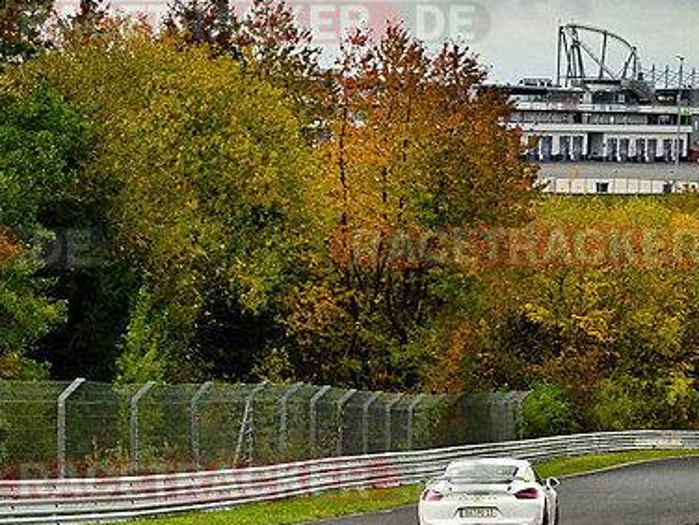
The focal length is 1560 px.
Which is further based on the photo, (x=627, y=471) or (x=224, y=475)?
(x=627, y=471)

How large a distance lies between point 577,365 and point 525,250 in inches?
939

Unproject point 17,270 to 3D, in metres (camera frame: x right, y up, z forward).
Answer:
(-7.66, -0.19, 35.69)

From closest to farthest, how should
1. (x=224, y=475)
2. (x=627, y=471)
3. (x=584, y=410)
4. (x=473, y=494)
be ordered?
(x=473, y=494), (x=224, y=475), (x=627, y=471), (x=584, y=410)

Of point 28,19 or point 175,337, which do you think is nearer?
point 28,19

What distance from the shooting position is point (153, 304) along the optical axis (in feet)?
150

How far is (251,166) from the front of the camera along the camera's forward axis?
50567 millimetres

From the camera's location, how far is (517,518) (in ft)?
74.1

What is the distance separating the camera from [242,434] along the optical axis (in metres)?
32.5

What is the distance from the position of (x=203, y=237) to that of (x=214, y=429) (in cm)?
1820

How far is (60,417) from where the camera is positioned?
976 inches

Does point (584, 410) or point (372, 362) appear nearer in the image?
point (372, 362)

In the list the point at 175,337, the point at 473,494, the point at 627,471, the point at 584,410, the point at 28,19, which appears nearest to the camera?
the point at 473,494

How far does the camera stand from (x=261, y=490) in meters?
32.6

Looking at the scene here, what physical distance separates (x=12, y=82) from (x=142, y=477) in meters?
23.0

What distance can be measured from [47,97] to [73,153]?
6088mm

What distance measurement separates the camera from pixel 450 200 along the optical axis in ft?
166

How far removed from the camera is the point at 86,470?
26.0 meters

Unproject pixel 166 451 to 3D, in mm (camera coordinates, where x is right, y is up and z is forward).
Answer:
(-3395, -3505, 28796)

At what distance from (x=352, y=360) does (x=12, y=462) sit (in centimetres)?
2899

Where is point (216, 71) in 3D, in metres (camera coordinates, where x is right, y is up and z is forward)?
(-4.45, 6.38, 52.26)

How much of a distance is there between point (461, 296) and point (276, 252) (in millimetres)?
6525

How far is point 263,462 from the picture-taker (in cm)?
3347
